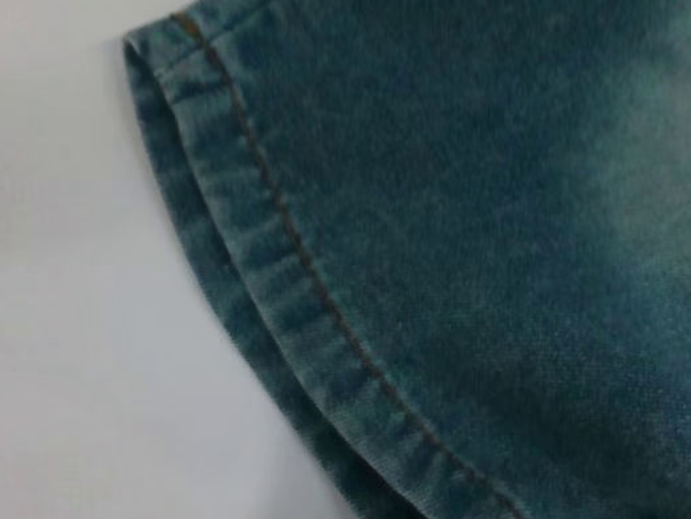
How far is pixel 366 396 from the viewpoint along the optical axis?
217mm

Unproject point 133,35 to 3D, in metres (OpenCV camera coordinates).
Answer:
(-0.056, -0.059, 0.212)

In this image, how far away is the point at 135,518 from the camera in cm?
21.5

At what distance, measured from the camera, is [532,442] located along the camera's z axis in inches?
8.45

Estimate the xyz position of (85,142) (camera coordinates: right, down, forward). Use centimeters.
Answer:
(-7.0, -3.2, 21.6)

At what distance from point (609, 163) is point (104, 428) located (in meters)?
0.150

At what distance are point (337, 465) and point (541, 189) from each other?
90mm

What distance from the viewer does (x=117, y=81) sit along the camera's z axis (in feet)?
0.707

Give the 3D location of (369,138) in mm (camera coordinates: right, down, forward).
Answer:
(6, -32, 216)

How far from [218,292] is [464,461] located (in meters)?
0.079

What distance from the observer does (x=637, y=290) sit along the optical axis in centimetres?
21.3

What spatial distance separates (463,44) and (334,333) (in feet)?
0.275

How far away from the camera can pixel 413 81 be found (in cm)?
21.5

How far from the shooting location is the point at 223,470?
215 mm

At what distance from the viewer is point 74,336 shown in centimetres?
21.6

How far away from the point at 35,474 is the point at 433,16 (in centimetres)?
16.2

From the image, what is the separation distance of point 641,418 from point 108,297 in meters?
0.142

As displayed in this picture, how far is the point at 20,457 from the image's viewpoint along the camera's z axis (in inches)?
8.52
